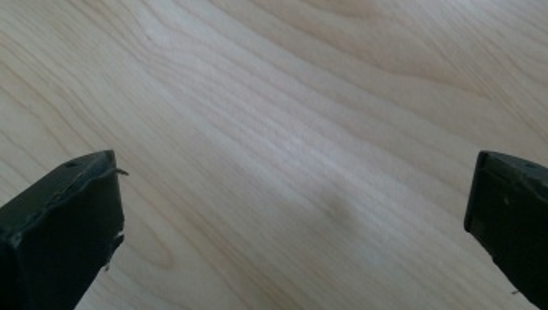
I'd like the distance from the camera to the spot at (288,39). Answer in cm. A rough figure will do. Just the number.
14
I'd like the distance from the camera to the spot at (411,246). Answer in cm. A rough figure will do. Just the number.
14
I'd like the distance from the camera to the spot at (112,70). Answer in cm. A rough figure will do. Just the number.
13
